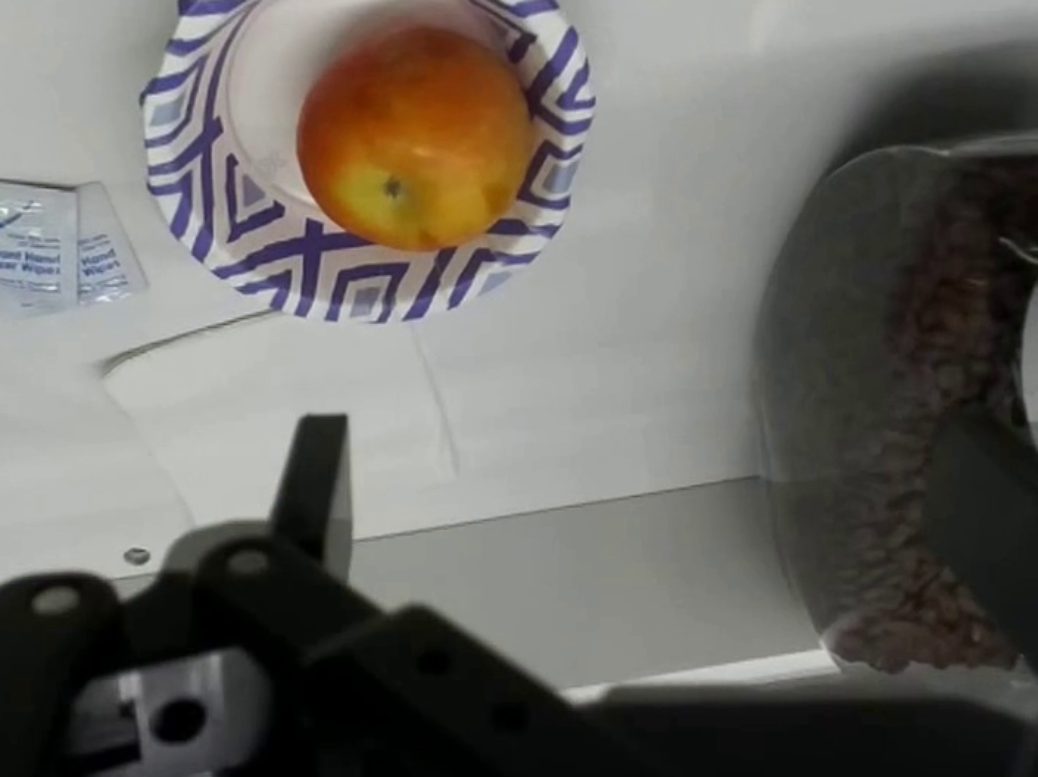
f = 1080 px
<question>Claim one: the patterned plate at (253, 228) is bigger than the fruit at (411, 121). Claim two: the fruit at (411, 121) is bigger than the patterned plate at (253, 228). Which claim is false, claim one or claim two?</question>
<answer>claim two</answer>
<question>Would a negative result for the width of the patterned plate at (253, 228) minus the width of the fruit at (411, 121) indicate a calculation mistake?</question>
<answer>yes</answer>
